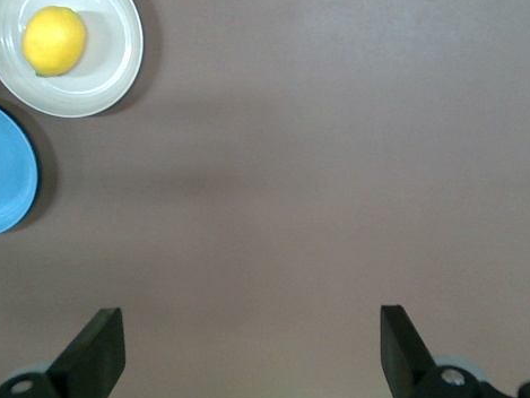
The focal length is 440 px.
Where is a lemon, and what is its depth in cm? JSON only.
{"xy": [54, 37], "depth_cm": 49.2}
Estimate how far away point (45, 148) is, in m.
0.586
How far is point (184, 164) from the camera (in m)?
0.586
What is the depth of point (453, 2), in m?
0.534
